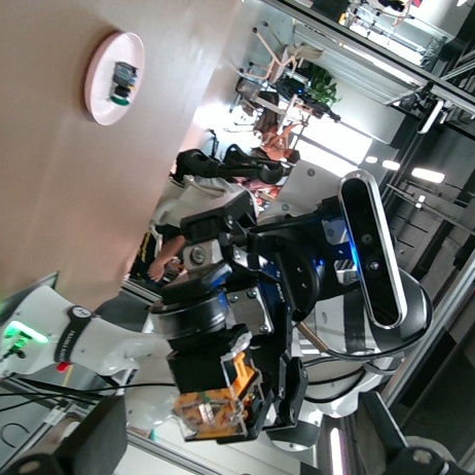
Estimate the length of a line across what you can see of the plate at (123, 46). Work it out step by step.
Real size ≈ 17.4 cm
Edge pixels: (104, 125), (123, 33)
Size in the image = √((123 - 104)² + (125 - 33)²) = 94 px
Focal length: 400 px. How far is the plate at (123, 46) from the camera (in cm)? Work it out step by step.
Depth = focal length · real size / size in the image = 400 · 17.4 / 94 = 74.0 cm
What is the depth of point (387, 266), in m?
0.28
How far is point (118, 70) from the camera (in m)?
0.73
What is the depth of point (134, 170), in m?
1.09
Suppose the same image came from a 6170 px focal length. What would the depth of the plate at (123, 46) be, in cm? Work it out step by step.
Depth = focal length · real size / size in the image = 6170 · 17.4 / 94 = 1142.1 cm
